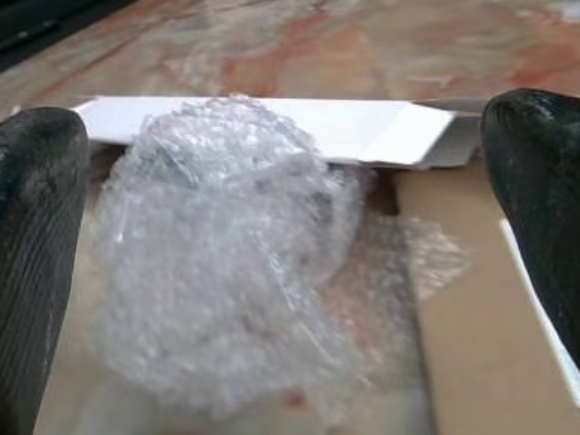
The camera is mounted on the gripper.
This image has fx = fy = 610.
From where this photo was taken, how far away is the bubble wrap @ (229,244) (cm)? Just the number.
15.7
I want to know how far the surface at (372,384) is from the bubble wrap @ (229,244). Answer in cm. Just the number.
7.5
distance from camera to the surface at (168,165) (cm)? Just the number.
16.5
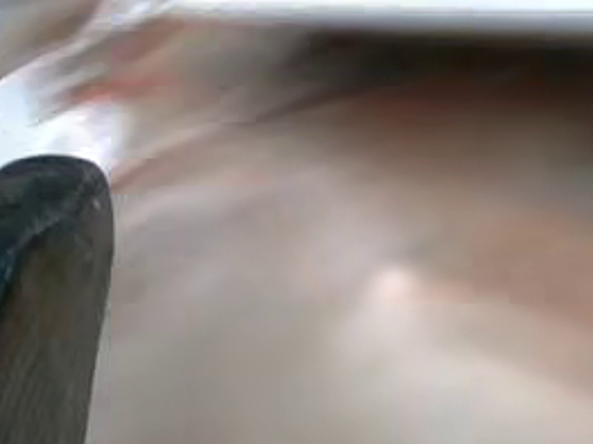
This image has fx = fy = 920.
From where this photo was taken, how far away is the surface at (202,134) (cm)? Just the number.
31.9
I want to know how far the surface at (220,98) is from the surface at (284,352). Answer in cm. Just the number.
16.3
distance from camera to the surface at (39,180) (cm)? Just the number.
8.5
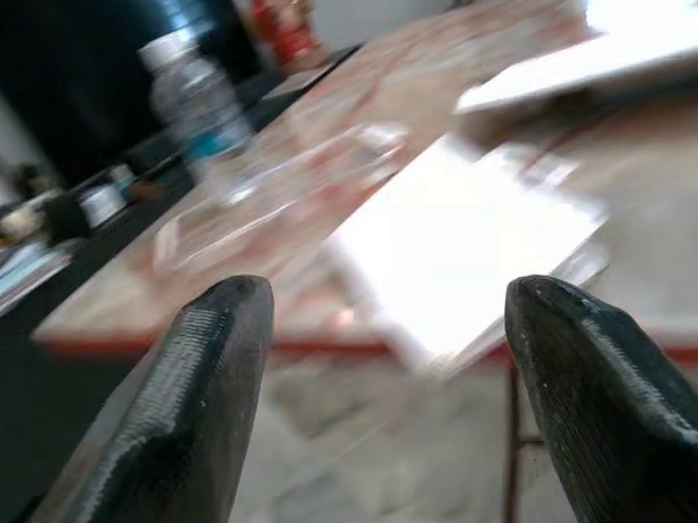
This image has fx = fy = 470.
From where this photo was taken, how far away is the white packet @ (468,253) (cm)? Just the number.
20.6
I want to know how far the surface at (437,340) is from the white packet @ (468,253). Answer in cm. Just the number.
4.4
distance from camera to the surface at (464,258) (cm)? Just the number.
20.6
